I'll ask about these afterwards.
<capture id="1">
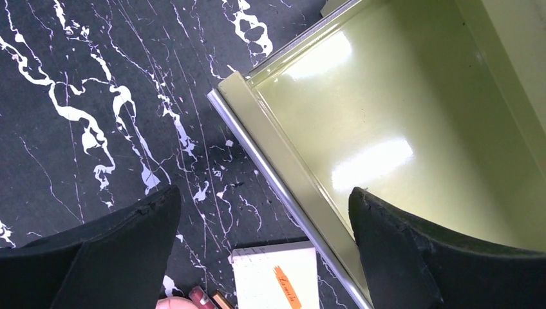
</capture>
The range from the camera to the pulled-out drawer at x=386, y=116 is 207 millimeters.
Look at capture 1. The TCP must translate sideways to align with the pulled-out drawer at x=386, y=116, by 91 millimeters right.
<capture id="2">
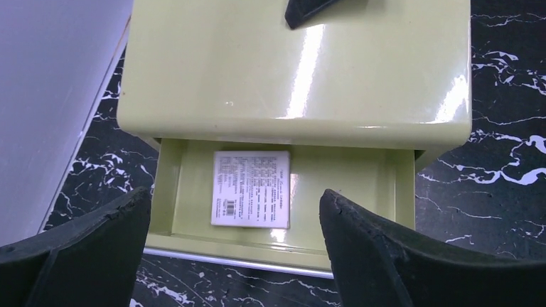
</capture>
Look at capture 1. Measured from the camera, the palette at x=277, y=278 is 264 millimeters away.
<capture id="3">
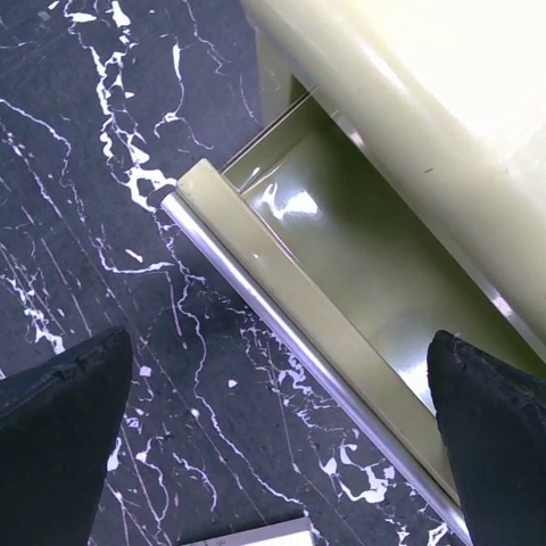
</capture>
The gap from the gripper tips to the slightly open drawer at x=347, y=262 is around 78 millimeters.
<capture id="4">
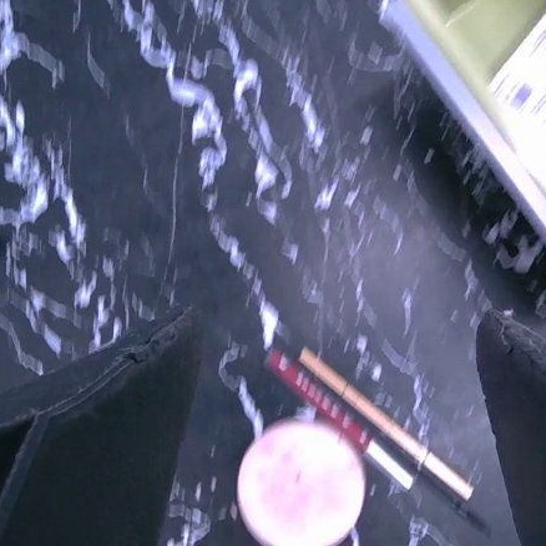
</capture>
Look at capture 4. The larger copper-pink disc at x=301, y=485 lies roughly 260 millimeters from the fingertips.
